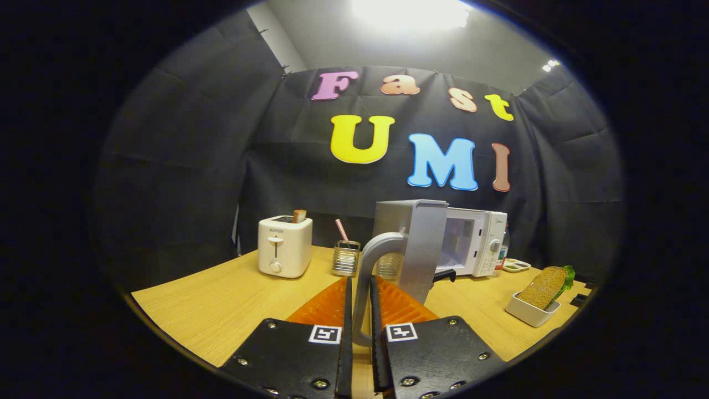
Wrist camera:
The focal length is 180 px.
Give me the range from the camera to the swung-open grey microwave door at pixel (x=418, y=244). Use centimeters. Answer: around 12.0 centimeters
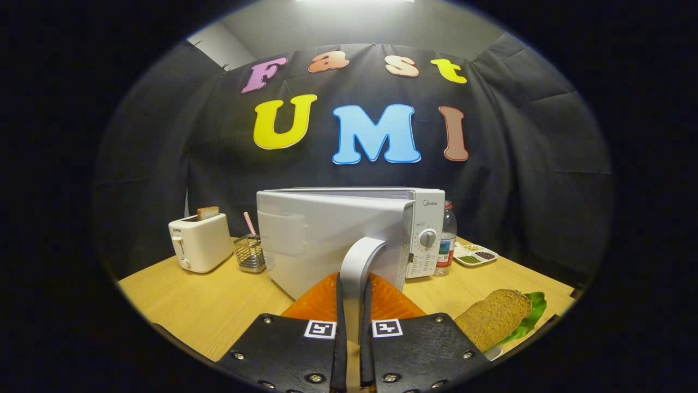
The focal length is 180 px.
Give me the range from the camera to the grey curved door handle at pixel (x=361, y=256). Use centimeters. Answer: around 12.4 centimeters
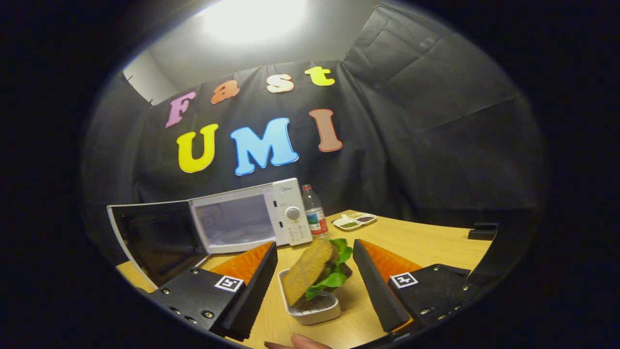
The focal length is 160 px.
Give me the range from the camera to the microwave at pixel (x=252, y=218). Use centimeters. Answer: around 47.3 centimeters
